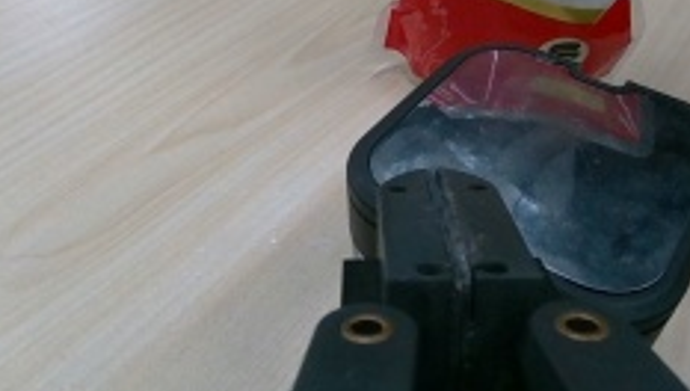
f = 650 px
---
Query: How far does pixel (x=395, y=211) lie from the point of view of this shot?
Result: roughly 10.0 cm
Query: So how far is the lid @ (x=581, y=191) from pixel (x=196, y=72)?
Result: roughly 23.2 cm
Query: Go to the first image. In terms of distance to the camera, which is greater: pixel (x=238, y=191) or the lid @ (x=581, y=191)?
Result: pixel (x=238, y=191)
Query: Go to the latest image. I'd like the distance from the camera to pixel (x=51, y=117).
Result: roughly 29.0 cm
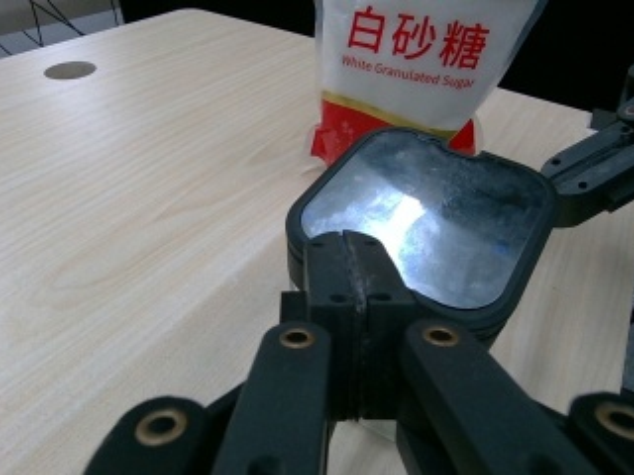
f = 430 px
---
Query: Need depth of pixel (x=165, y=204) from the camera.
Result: roughly 27.8 cm
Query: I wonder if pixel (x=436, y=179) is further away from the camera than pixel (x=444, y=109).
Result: no
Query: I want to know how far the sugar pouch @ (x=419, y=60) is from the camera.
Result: roughly 23.2 cm
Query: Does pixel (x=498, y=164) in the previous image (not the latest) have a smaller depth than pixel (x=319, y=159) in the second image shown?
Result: yes
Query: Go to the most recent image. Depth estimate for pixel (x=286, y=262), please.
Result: roughly 24.8 cm
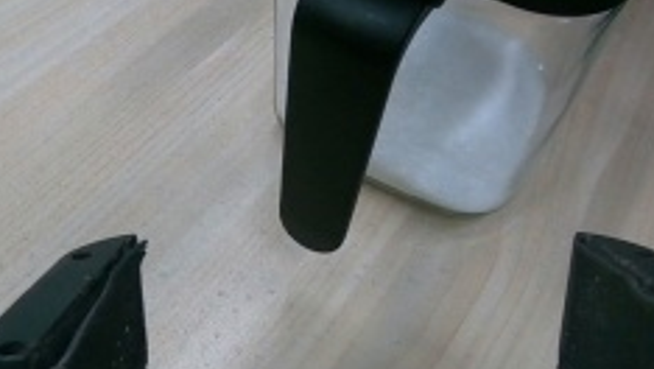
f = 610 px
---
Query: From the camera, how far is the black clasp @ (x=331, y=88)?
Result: roughly 10.3 cm
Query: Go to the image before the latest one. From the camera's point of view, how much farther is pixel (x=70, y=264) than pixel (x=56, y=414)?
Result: roughly 6.1 cm
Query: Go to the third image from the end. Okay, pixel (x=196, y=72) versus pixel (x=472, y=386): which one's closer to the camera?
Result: pixel (x=472, y=386)
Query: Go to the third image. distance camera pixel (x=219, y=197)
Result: roughly 16.2 cm
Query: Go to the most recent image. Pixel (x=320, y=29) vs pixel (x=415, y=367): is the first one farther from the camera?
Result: no
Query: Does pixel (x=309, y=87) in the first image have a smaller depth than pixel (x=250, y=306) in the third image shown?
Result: no
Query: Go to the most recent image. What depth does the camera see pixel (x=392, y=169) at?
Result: roughly 15.5 cm
